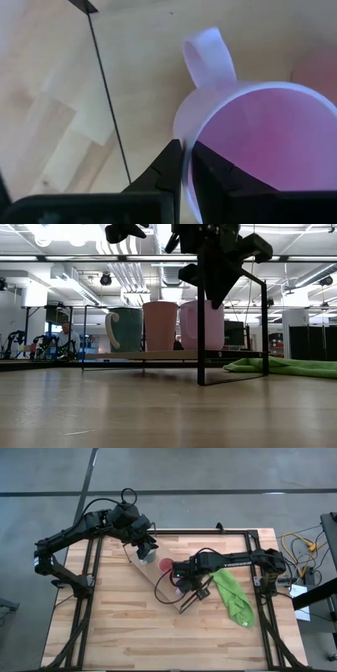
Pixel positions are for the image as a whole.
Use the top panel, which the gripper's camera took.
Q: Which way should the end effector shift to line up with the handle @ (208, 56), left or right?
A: right
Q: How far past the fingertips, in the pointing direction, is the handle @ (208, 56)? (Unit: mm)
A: about 36 mm
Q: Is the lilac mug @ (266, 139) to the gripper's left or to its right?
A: right
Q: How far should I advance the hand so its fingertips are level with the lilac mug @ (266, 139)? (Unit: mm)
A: about 34 mm
